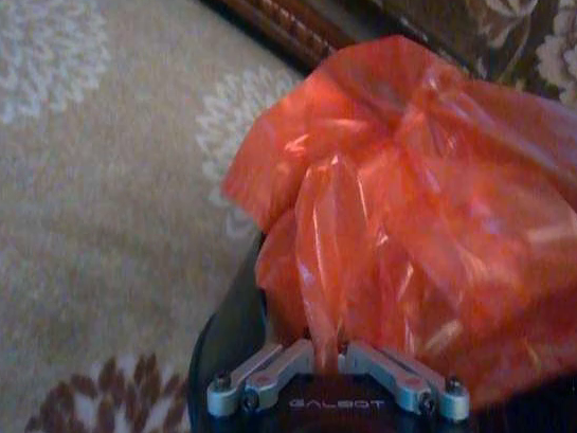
(1) Estimate the true distance between the point at 86,197 and the point at 184,289.
Solution: I'd say 0.177 m.
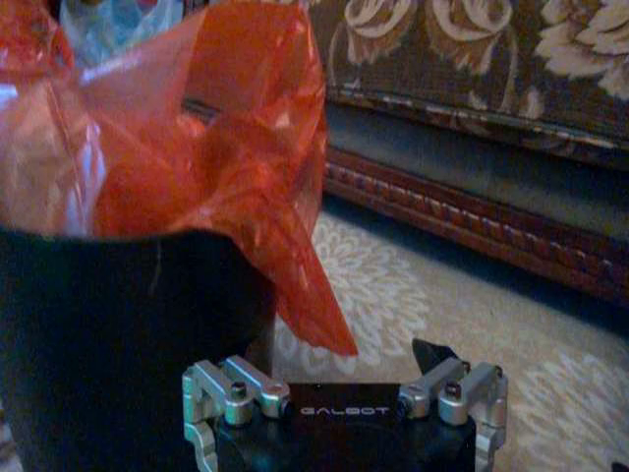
(2) Estimate the true distance between the point at 486,223 and the point at 506,41.
Solution: I'd say 0.260 m.
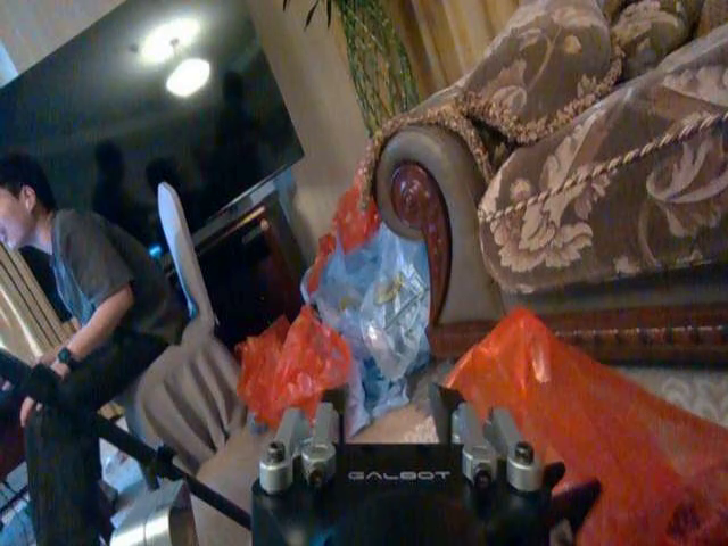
(3) Estimate the true distance between the point at 419,126 and the point at 651,110.
Solution: I'd say 0.470 m.
